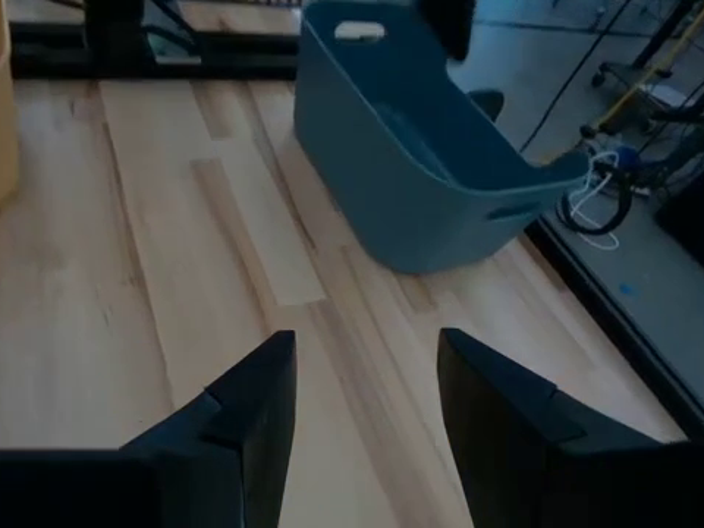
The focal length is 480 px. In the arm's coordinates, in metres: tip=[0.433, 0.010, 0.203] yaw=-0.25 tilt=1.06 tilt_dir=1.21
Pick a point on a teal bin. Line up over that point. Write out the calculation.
Teal bin: at (439, 191)
Where the gripper would land: below the image
Error right in the image ≈ 0.102 m
Error up in the image ≈ 0.196 m
Image right, in the arm's axes = (cos(yaw), sin(yaw)) = (cos(-0.25), sin(-0.25)) = (0.969, -0.247)
Image up, in the arm's axes = (-sin(yaw), cos(yaw)) = (0.247, 0.969)
Move = error right × image right + error up × image up = 0.102 × (0.969, -0.247) + 0.196 × (0.247, 0.969) = (0.147, 0.165) m
Goal = tip + move = (0.433, 0.010) + (0.147, 0.165) = (0.580, 0.175) m
Length of the move = √(0.147² + 0.165²) = 0.221 m
Lined up before moving (within 0.02 m)? 0.221 ≥ 0.02, so no
